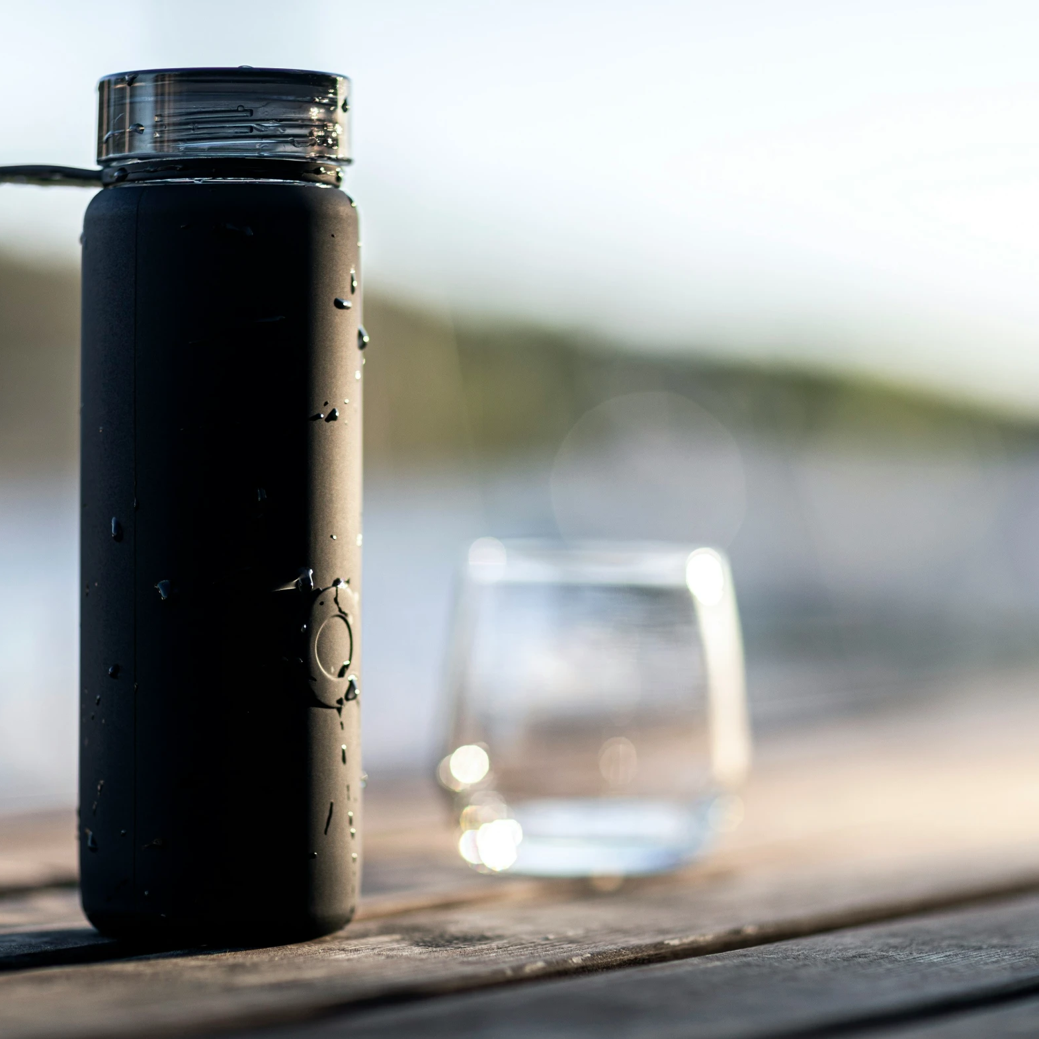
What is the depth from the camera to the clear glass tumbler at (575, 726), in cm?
110.2
